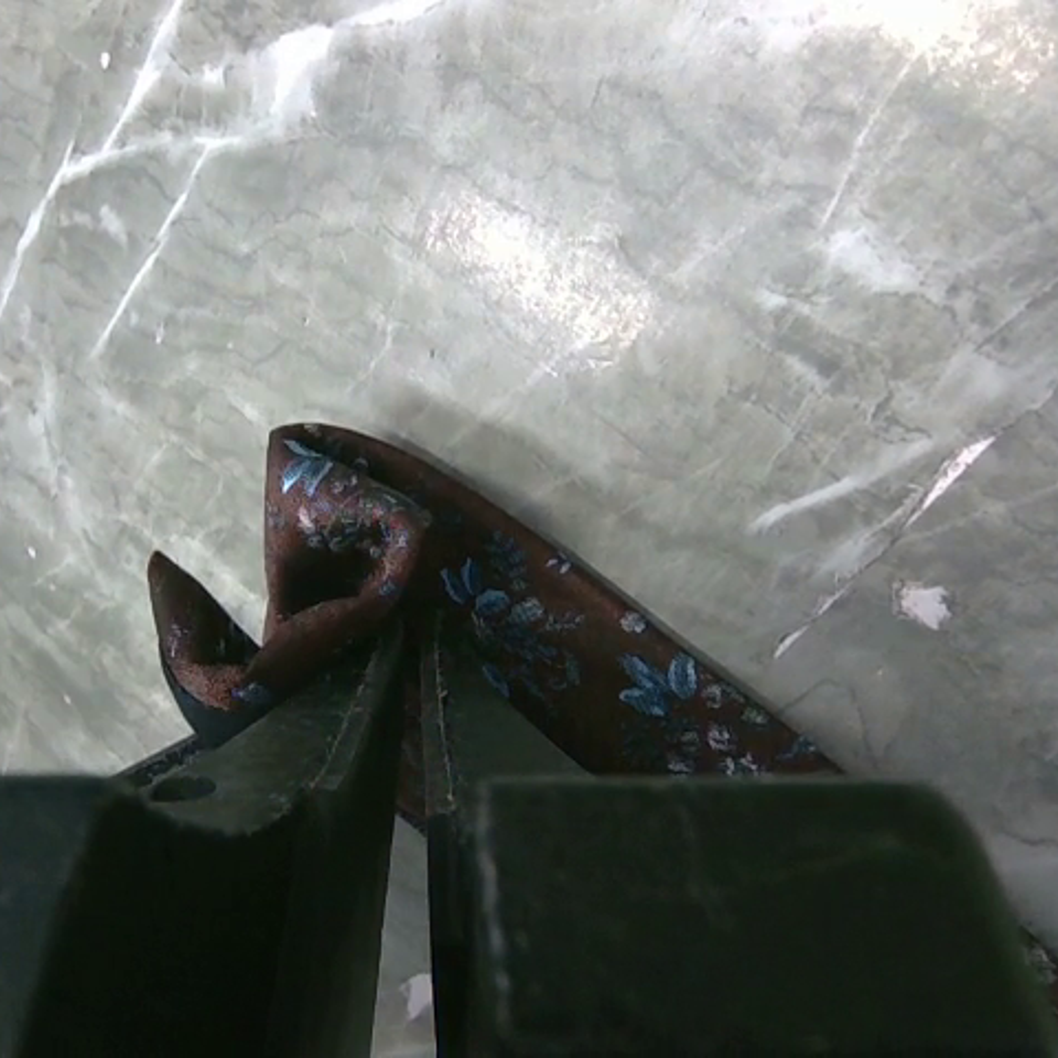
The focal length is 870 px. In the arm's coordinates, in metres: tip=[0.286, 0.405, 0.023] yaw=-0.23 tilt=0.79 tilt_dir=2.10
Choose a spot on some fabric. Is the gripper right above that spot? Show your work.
Fabric: pixel (373, 534)
Going straight down, the gripper lands at: (435, 617)
Offset right in the image ≈ 0.003 m
Offset up in the image ≈ 0.022 m
Image right, in the arm's axes = (cos(yaw), sin(yaw)) = (cos(-0.23), sin(-0.23)) = (0.974, -0.228)
Image up, in the arm's axes = (-sin(yaw), cos(yaw)) = (0.228, 0.974)
Move = offset right × image right + offset up × image up = 0.003 × (0.974, -0.228) + 0.022 × (0.228, 0.974) = (0.008, 0.021) m
Target = tip + move = (0.286, 0.405) + (0.008, 0.021) = (0.294, 0.426) m
Length of the move = √(0.008² + 0.021²) = 0.022 m
Lined up (within 0.02 m)? 0.022 ≥ 0.02, so no
